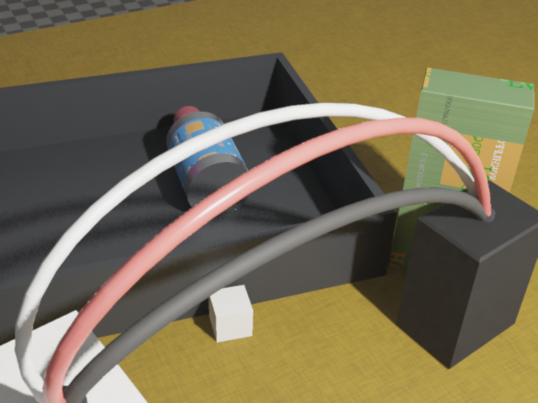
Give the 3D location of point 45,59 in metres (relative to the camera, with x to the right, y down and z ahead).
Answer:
(-0.291, -0.186, 0.994)

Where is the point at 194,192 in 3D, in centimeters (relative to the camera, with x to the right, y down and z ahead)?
(-7.1, -0.8, 72.5)

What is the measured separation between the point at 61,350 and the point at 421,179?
0.40 m

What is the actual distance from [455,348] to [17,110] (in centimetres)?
50.4

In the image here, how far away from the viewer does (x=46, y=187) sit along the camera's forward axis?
2.553 feet

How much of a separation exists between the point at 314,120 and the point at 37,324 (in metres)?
0.34

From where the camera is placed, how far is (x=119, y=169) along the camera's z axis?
0.81 meters

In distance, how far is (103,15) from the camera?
115.97 inches

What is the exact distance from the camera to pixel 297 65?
3.298 ft

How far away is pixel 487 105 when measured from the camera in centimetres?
58.5

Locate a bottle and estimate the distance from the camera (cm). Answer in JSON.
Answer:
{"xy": [206, 162], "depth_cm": 71.6}

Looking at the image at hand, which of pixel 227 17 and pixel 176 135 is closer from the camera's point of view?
pixel 176 135

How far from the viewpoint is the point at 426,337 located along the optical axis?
0.62m

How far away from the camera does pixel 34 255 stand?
699 millimetres

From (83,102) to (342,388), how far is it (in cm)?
42.4

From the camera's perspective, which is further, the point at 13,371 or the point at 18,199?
the point at 18,199

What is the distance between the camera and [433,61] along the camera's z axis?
3.366ft

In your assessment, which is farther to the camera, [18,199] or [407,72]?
[407,72]
